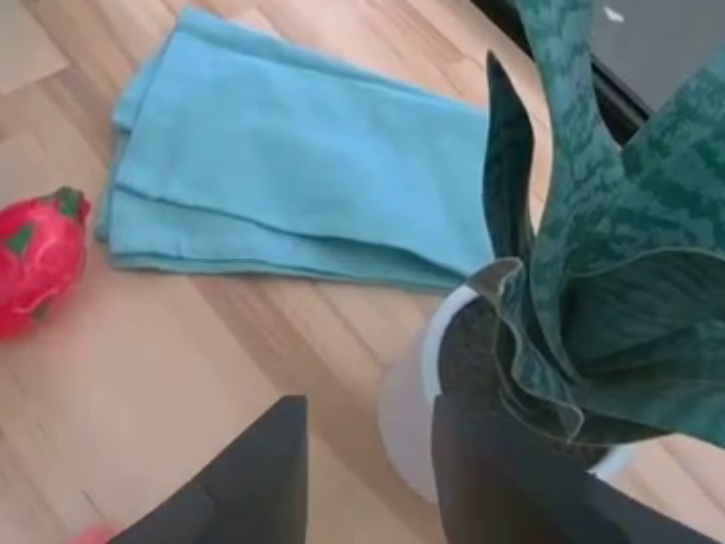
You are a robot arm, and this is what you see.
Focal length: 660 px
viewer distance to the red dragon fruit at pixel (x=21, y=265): 27cm
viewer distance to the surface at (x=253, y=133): 36cm
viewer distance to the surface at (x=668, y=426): 18cm
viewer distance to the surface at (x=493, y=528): 8cm
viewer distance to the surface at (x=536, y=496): 7cm
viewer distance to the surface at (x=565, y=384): 20cm
